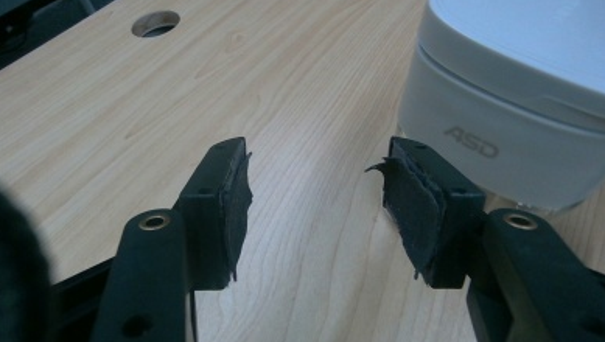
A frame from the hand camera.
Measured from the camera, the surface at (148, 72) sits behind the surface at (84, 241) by 3.6 inches.
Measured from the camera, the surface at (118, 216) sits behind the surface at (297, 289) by 1.3 inches.
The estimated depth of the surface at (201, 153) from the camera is 9.2 inches.
